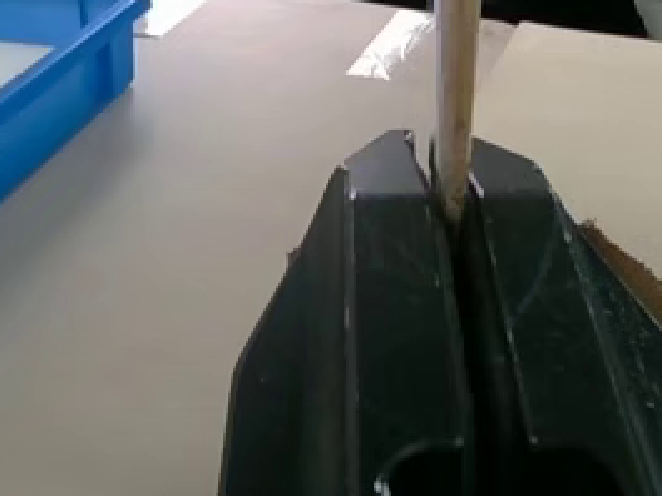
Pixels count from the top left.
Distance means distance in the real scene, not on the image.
Any idea how far the spot at (6, 299) is from the spot at (257, 341)?
0.399 m.

I'm checking: the spot at (257, 341) further than 0.04 m from the camera? Write 1 for yes and 0 for no.
1

Tell me how far into the scene the spot at (91, 201) sits, measured from the camera.
0.512 m.

How much distance separates the camera from the spot at (114, 146)?
0.560 m.

Work out which of the spot at (61, 83) and the spot at (6, 299) is closer to the camera.
The spot at (6, 299).

